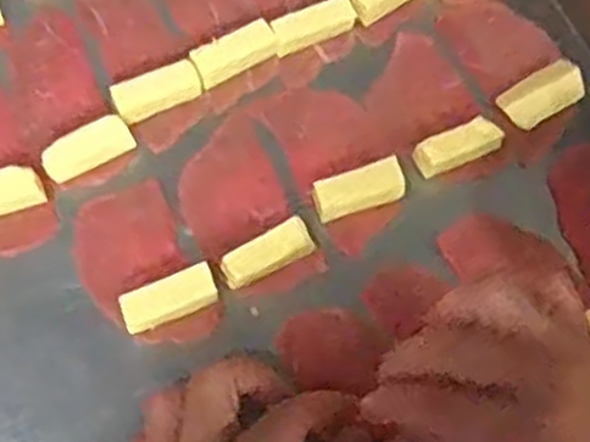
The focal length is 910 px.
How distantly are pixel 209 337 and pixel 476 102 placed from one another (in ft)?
0.657

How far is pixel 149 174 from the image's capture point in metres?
0.499

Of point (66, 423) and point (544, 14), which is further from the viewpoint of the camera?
point (544, 14)

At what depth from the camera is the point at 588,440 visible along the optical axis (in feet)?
1.182

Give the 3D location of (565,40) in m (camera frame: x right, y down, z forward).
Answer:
(0.161, -0.107, 0.538)

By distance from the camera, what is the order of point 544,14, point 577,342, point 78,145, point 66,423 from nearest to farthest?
1. point 577,342
2. point 66,423
3. point 78,145
4. point 544,14

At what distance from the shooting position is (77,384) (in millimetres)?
451

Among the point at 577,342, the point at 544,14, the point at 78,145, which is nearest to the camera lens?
the point at 577,342

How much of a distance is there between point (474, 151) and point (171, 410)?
215 mm

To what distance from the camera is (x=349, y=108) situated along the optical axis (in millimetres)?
515

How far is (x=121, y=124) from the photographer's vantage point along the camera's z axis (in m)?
0.499

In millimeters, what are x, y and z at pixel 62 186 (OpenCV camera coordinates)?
(-125, -18, 489)

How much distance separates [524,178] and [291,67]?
5.75 inches

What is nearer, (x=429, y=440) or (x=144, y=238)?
(x=429, y=440)

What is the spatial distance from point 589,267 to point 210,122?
8.72 inches

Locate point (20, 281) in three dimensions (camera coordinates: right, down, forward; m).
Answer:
(-0.142, 0.031, 0.470)

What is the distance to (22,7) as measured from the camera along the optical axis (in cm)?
52.9

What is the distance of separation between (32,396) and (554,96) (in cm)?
31.6

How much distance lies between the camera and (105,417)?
44.5 cm

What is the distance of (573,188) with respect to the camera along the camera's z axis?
0.489 metres

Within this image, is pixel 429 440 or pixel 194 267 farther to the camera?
pixel 194 267

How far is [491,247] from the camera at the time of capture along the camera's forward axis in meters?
0.485

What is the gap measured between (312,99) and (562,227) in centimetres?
15.5
